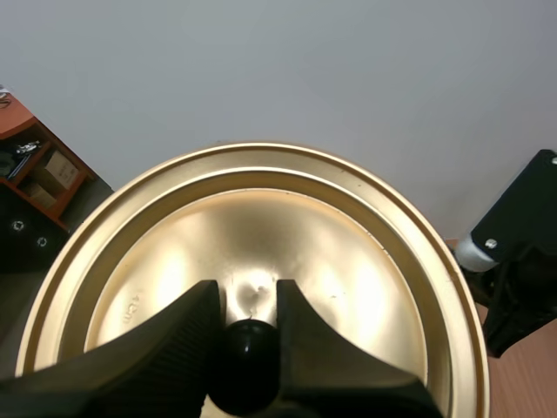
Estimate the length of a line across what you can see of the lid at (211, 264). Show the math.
Physical size ≈ 15.6 cm
Endpoints: (63, 250), (467, 290)
Apparent size = √((467 - 63)² + (290 - 250)²) = 406 px
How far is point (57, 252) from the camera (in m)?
2.101
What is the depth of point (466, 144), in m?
0.411
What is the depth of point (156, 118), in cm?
42.9
